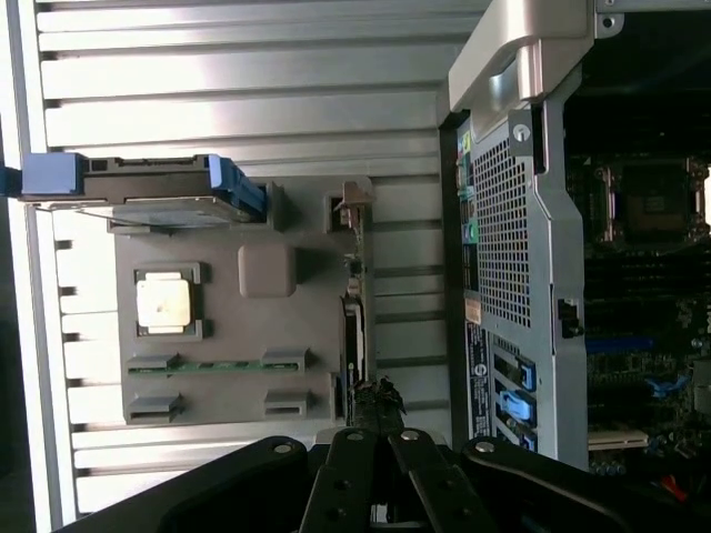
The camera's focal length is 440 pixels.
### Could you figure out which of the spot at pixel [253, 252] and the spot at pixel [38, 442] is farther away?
I'd go with the spot at pixel [38, 442].

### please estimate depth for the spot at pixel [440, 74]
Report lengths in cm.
Its depth is about 37.2 cm.

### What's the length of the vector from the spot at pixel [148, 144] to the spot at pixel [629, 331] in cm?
approx 44.1 cm

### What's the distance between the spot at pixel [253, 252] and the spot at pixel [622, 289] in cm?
31.1 cm

